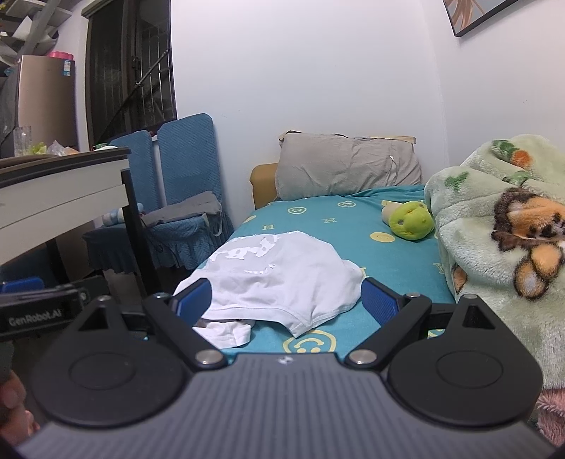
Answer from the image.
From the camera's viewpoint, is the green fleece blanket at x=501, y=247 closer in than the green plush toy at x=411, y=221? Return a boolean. True
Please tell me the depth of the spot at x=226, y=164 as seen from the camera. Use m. 1.411 m
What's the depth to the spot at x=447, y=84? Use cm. 105.8 cm
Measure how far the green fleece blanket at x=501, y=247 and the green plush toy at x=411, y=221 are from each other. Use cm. 42.1 cm
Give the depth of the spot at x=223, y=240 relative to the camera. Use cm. 122.8 cm
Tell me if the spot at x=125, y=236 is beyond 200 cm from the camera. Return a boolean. False
